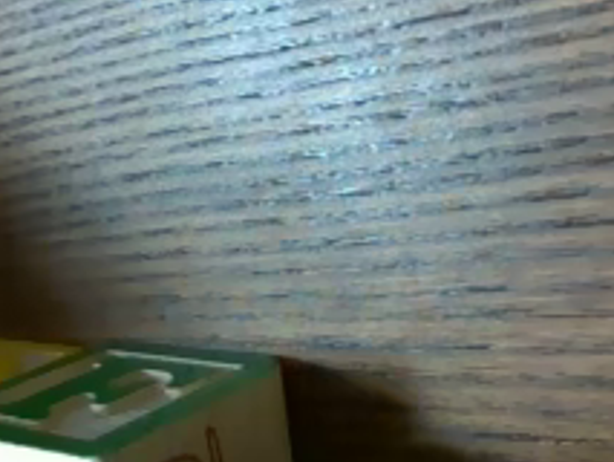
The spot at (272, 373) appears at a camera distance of 4.1 in.
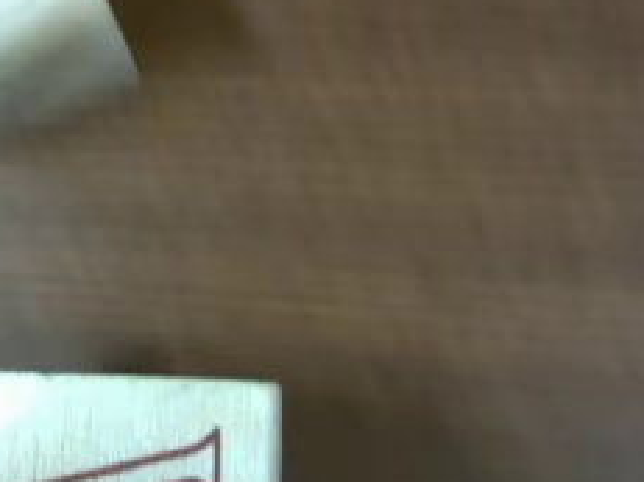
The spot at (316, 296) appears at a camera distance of 4.9 in.
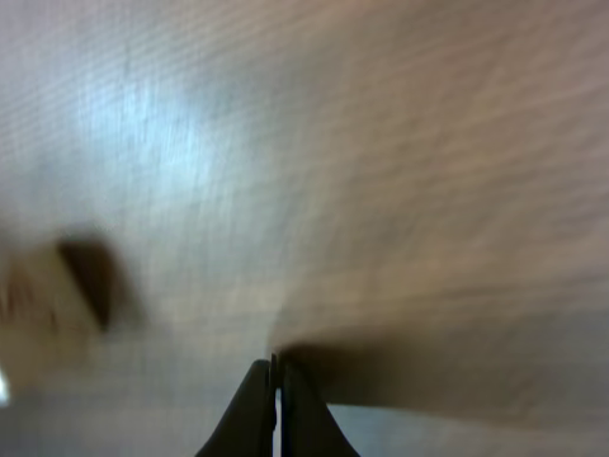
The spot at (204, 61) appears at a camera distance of 3.2 in.
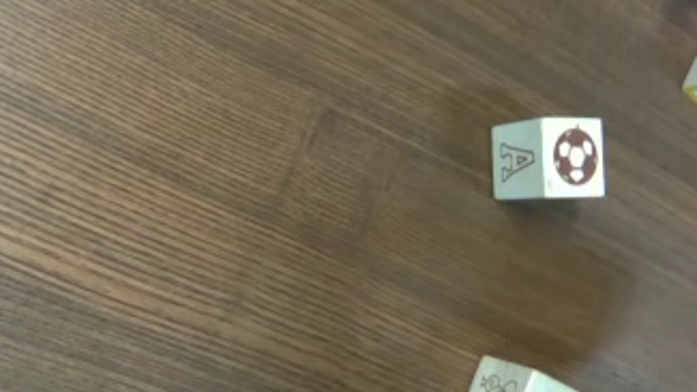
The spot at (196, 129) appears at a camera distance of 9.5 in.
